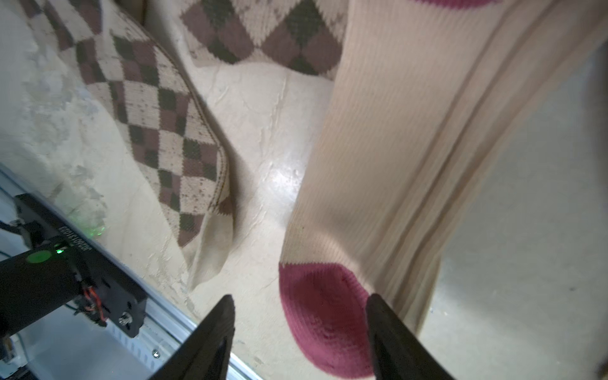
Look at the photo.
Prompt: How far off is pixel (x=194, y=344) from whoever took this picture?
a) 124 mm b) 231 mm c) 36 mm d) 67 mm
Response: d

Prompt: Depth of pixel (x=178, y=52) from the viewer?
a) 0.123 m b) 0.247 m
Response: a

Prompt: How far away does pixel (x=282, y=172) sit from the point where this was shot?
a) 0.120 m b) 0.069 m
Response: a

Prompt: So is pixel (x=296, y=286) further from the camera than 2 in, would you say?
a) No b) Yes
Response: b

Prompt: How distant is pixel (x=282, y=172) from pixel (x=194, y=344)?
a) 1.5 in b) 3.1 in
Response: b

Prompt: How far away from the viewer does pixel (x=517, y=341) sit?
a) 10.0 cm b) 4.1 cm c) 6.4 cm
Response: a

